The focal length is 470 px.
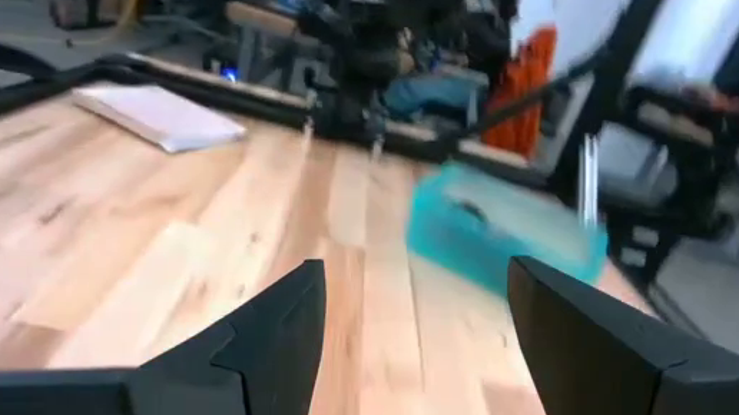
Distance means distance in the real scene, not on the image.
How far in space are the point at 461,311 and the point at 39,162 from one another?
413mm

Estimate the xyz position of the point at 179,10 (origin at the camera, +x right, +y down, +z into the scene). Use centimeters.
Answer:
(-180.8, -187.7, 436.6)

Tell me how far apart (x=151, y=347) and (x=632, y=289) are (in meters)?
0.512

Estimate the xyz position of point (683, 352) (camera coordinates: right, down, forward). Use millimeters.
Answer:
(42, 19, 61)

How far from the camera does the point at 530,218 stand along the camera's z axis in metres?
0.521

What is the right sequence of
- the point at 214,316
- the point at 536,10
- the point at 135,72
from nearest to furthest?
1. the point at 214,316
2. the point at 135,72
3. the point at 536,10

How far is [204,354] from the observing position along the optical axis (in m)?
0.063

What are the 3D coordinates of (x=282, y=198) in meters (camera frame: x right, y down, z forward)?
(-0.094, -0.010, 0.503)

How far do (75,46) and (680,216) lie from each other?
4.103m

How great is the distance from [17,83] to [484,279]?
58.4 cm

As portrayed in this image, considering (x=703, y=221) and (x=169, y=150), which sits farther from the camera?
(x=703, y=221)

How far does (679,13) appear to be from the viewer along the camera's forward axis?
3.497 meters

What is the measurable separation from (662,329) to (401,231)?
44.1 cm

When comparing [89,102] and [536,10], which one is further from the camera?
[536,10]

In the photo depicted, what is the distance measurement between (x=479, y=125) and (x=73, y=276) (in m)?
0.580

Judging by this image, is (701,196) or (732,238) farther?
(732,238)

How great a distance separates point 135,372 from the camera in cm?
3.7

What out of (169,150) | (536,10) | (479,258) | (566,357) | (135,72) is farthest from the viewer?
(536,10)

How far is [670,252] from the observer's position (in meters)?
0.798

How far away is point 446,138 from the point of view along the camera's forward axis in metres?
0.738

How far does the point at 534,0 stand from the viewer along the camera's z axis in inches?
159.09

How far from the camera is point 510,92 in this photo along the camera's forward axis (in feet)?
7.523

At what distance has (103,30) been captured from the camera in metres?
4.108
